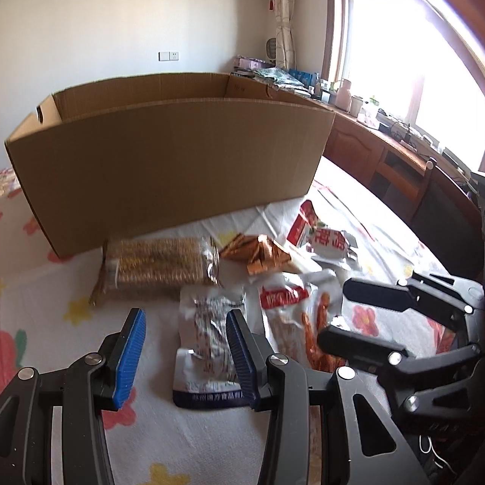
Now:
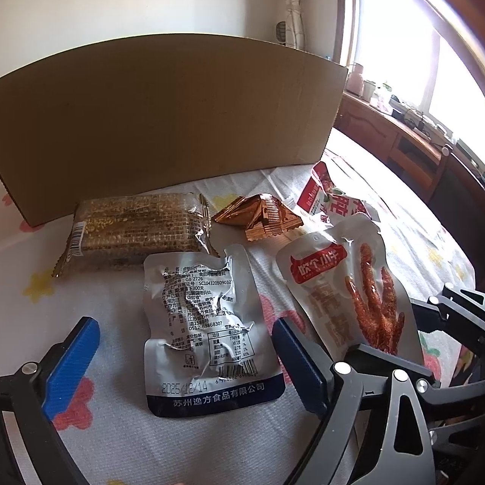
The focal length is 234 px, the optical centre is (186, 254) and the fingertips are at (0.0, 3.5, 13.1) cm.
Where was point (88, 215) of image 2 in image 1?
[120, 254]
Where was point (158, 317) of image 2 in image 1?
[189, 333]
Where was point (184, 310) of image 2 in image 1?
[208, 330]
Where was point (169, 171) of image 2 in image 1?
[181, 212]
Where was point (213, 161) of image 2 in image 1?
[218, 203]
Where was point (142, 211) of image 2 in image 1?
[165, 254]
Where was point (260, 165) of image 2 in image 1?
[255, 202]
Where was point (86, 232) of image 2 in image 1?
[120, 269]
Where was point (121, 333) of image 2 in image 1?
[154, 348]
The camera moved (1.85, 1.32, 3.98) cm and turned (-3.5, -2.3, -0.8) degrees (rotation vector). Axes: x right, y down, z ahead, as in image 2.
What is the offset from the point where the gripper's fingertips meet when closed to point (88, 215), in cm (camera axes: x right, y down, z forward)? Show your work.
Same point in image 1: (120, 254)
Lens distortion: too large to triangulate
Depth by eye ≈ 14.1 cm
Right of the camera ≈ -6.3 cm
Down from the camera ≈ -2.6 cm
From the fingertips = (right, down, depth) − fingertips = (-6.3, -2.6, 14.1) − (0.0, 3.5, 13.1) = (-6.3, -6.1, 1.0) cm
Between the fingers? no
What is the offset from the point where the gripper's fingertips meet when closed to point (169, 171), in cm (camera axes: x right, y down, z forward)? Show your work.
Same point in image 1: (181, 212)
Lens distortion: too large to triangulate
Depth by eye ≈ 17.0 cm
Right of the camera ≈ -1.3 cm
Down from the camera ≈ -6.4 cm
From the fingertips = (right, down, depth) − fingertips = (-1.3, -6.4, 17.0) − (0.0, 3.5, 13.1) = (-1.3, -9.9, 3.9) cm
Between the fingers? no
